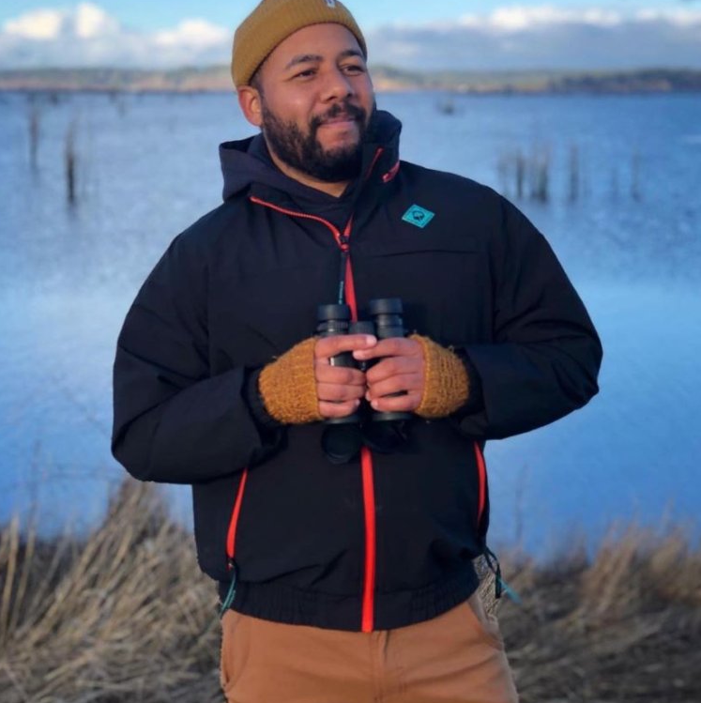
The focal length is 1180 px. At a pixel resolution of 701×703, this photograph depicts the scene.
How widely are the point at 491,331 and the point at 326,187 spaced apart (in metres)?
0.40

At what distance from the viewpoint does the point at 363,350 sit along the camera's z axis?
1.85 metres

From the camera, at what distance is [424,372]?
1882mm

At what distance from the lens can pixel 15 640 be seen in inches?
158

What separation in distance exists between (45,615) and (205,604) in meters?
0.56

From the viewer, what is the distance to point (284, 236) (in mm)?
2067

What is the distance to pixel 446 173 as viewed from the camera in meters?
2.19

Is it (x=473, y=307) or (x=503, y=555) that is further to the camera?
(x=503, y=555)

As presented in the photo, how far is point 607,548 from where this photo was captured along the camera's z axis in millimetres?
4926

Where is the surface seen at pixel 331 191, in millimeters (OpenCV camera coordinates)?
(-34, -288, 2132)

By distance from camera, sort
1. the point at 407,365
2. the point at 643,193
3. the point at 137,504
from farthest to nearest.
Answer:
the point at 643,193, the point at 137,504, the point at 407,365

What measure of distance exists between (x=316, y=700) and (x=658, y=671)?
8.28 ft

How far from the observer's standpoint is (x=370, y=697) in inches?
79.0

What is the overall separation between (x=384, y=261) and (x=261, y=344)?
257 mm

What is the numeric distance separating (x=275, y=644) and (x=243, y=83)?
1.04 m

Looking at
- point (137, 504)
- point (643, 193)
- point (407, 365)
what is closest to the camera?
point (407, 365)

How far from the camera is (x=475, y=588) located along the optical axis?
2084 millimetres

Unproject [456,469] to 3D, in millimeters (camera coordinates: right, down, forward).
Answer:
(181, 201, 2015)

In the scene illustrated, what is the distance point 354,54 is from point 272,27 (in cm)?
16

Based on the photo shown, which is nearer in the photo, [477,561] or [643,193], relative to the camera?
[477,561]

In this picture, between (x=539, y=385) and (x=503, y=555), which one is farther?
(x=503, y=555)

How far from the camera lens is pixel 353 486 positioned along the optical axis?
1960 mm

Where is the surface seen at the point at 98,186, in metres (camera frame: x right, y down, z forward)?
(-3.65, -2.39, 17.14)
